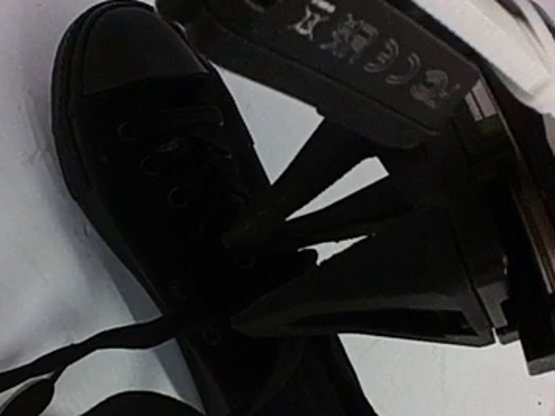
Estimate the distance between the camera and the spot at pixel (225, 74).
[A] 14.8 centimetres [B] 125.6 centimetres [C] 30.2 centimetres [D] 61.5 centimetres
C
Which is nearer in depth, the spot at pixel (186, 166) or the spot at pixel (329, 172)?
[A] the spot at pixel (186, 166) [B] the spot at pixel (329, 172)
B
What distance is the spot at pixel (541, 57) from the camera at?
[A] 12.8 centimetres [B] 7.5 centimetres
B
